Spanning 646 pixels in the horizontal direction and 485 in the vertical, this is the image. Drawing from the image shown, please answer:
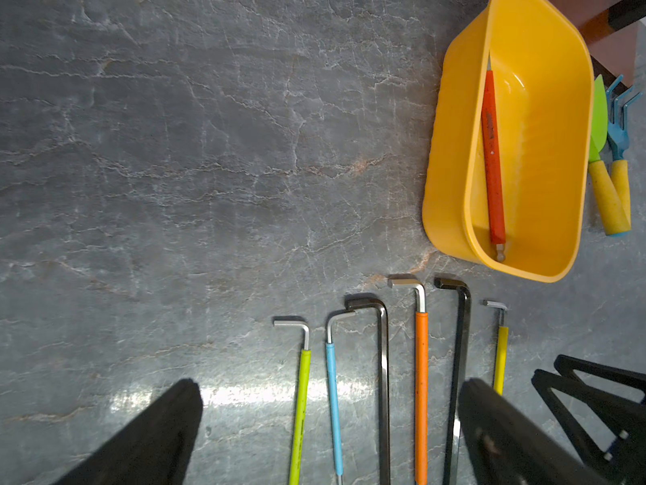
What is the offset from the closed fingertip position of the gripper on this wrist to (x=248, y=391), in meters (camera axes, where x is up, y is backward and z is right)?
(-0.058, -0.117, -0.059)

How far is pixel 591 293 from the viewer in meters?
0.399

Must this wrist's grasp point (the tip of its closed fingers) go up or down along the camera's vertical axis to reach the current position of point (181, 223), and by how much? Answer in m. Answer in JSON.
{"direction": "up", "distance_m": 0.062}

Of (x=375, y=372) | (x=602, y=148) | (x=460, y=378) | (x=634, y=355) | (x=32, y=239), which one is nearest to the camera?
(x=32, y=239)

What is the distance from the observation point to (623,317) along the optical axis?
0.435 meters

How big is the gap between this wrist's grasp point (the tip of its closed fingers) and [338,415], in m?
0.174

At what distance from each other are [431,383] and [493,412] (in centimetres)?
23.5

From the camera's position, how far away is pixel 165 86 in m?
0.191

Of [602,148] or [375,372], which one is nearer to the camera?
[375,372]

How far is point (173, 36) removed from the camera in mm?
193

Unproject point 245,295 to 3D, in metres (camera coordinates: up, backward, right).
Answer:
(-0.038, -0.212, -0.060)

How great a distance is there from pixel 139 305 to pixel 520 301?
1.311 ft

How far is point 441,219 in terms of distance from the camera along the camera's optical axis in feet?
0.789

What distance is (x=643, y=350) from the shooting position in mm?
464

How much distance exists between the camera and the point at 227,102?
206 mm

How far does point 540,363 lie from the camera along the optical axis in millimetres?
352

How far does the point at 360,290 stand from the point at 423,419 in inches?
5.40

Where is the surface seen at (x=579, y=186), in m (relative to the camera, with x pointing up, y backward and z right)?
(0.052, -0.271, 0.258)

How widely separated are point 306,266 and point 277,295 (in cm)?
3.3

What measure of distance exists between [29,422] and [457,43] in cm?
42.8

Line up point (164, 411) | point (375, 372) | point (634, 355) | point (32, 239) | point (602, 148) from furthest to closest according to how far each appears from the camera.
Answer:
point (634, 355) > point (602, 148) > point (375, 372) > point (32, 239) > point (164, 411)

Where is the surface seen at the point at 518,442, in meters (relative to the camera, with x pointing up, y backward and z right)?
(-0.046, -0.068, 0.048)

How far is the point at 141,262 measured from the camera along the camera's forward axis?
7.33 inches

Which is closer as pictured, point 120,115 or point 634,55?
point 120,115

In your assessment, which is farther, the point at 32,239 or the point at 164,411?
the point at 32,239

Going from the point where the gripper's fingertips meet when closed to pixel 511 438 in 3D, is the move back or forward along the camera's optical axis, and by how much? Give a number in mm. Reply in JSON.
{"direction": "back", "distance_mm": 26}

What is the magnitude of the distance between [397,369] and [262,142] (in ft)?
0.755
